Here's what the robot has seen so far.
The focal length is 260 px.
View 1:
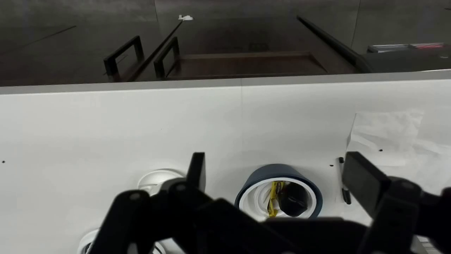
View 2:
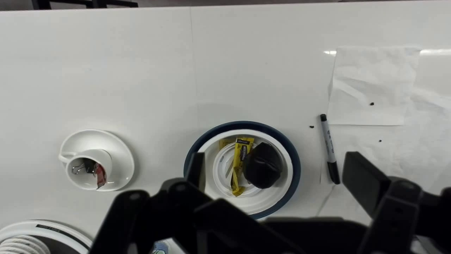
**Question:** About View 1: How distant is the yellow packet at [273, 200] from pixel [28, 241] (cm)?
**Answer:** 66.6

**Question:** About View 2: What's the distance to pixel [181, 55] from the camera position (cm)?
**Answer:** 37.8

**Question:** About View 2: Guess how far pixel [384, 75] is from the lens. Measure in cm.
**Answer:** 38.6

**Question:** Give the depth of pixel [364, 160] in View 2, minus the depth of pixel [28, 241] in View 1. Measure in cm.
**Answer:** -55.8

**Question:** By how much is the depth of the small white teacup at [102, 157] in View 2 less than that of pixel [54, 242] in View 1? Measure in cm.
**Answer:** 29.0

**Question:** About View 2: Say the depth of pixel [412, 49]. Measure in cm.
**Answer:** 37.2

